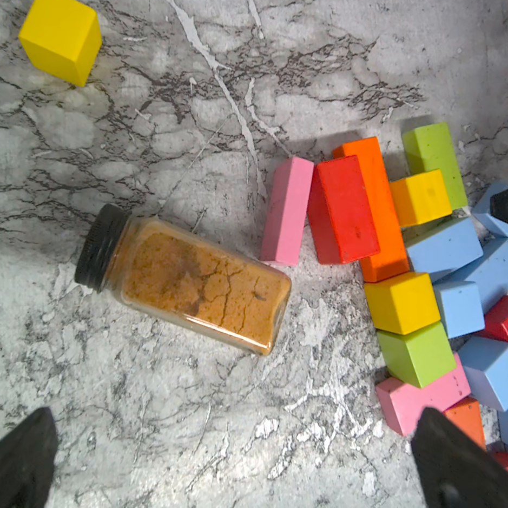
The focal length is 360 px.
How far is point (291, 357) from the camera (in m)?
0.228
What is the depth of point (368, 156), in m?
0.241
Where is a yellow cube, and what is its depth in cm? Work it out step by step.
Pixel: (60, 35)
Edge pixels: (46, 72), (77, 1)
Apparent size = √((77 − 46)² + (72 − 1)²) = 77 px
True size ≈ 3.9 cm
Distance from the camera = focal length × true size / apparent size = 360 × 3.9 / 77 = 18.2 cm
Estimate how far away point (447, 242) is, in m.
0.249
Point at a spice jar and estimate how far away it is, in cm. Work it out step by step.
Pixel: (164, 270)
Edge pixels: (86, 238), (281, 320)
Apparent size = √((281 − 86)² + (320 − 238)²) = 212 px
True size ≈ 10.2 cm
Distance from the camera = focal length × true size / apparent size = 360 × 10.2 / 212 = 17.3 cm
